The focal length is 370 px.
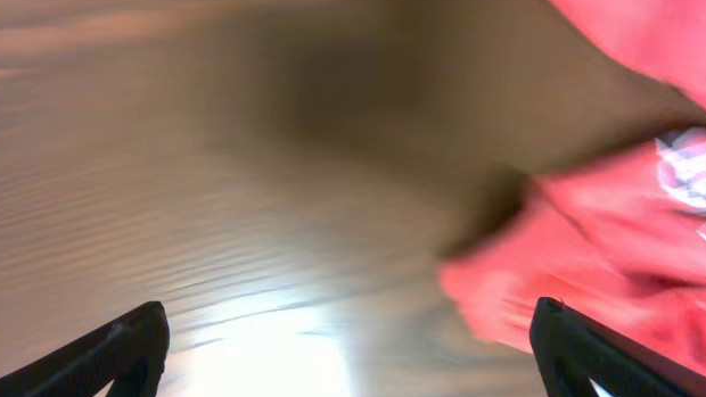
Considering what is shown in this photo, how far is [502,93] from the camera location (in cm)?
20.2

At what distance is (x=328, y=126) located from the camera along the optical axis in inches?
7.73

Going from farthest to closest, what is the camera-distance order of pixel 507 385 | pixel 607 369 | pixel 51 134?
pixel 507 385
pixel 51 134
pixel 607 369

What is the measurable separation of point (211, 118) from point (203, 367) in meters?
0.134

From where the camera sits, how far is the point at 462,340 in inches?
8.13

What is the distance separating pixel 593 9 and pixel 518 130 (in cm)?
7.8

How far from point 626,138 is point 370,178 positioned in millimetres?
146

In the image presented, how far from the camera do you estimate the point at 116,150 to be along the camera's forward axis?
18.9cm

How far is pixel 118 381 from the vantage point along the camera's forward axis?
8.1 centimetres

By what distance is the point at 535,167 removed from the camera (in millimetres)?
205

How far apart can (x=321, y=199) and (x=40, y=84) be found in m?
0.156

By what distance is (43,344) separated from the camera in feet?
0.625

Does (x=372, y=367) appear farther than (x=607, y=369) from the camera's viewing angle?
Yes

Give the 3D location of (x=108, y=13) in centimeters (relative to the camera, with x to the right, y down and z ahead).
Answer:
(-12.6, -9.6, 18.5)

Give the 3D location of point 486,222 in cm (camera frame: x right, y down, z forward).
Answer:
(7.4, 1.3, 20.5)

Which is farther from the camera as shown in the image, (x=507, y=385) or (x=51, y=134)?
(x=507, y=385)

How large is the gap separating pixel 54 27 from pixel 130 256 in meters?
0.124

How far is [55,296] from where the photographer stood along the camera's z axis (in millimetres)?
190

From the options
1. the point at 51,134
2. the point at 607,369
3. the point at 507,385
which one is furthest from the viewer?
the point at 507,385

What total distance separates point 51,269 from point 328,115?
6.54 inches

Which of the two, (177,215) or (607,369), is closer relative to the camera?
(607,369)

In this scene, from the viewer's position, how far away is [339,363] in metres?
0.202

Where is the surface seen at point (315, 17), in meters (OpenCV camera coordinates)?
(-0.020, -0.095, 0.193)
